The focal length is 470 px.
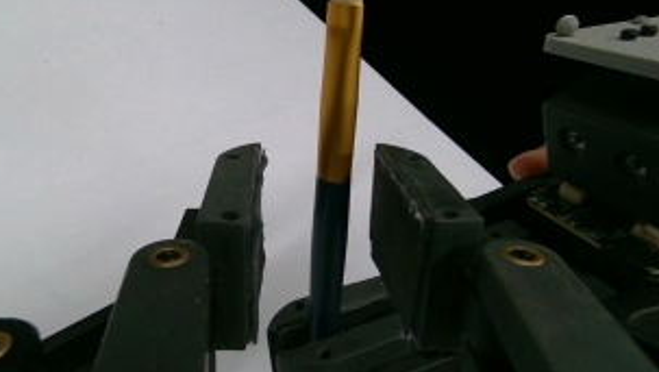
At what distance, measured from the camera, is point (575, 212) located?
0.151 metres

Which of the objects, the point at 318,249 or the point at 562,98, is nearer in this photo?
the point at 318,249

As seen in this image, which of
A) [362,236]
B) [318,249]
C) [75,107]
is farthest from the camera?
[362,236]

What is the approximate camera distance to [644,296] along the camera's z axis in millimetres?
126

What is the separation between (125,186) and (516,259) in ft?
0.692

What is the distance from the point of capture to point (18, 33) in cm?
26.2

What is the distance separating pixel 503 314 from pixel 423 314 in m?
0.019

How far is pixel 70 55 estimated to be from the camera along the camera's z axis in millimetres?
274

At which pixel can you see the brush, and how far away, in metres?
(338, 120), 0.085 metres

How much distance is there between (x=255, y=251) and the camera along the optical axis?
0.282 ft

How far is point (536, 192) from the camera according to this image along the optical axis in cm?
16.3

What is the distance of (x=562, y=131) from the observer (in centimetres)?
14.3

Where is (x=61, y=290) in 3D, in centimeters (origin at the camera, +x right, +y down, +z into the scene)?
(-11.2, 4.4, 18.7)

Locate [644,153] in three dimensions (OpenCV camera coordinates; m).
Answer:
(0.077, -0.008, 0.123)

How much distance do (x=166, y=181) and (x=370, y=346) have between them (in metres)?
0.176

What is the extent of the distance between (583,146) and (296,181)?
0.200m

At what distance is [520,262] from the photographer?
0.247ft

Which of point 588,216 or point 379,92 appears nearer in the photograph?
point 588,216
